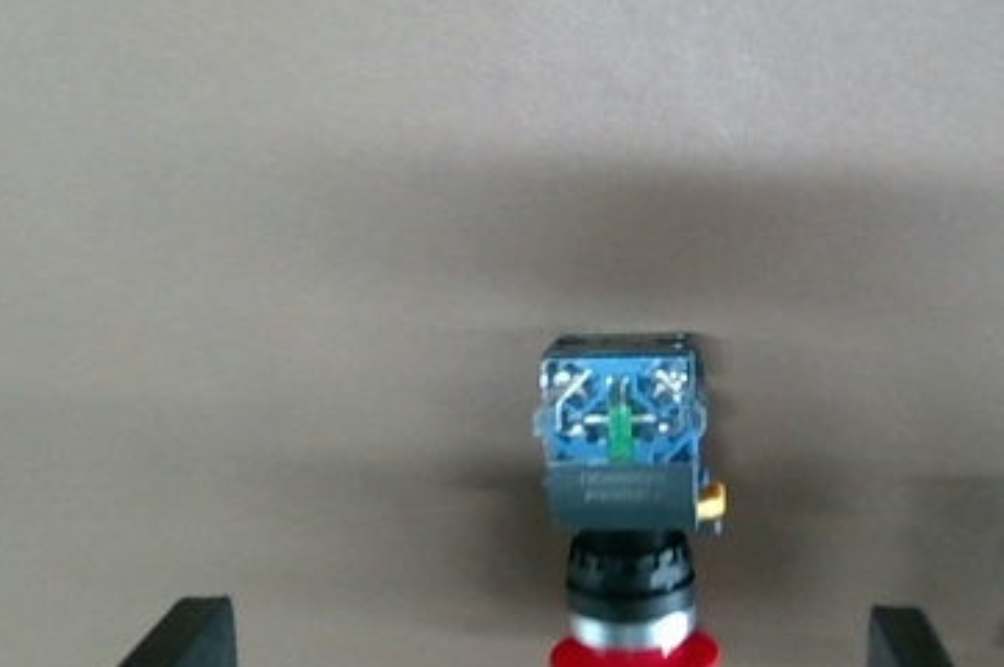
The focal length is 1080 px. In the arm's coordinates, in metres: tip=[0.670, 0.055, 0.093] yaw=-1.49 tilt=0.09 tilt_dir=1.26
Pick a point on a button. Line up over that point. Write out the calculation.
Button: at (629, 532)
Going straight down, the gripper lands at: (604, 493)
Offset right in the image ≈ 0.004 m
Offset up in the image ≈ -0.010 m
Image right, in the arm's axes = (cos(yaw), sin(yaw)) = (cos(-1.49), sin(-1.49)) = (0.081, -0.997)
Image up, in the arm's axes = (-sin(yaw), cos(yaw)) = (0.997, 0.081)
Move = offset right × image right + offset up × image up = 0.004 × (0.081, -0.997) + (-0.010) × (0.997, 0.081) = (-0.010, -0.005) m
New position = tip + move = (0.670, 0.055) + (-0.010, -0.005) = (0.660, 0.050) m
Length of the move = √((-0.010)² + (-0.005)²) = 0.011 m
Lined up before moving (within 0.02 m)? 0.011 < 0.02, so yes
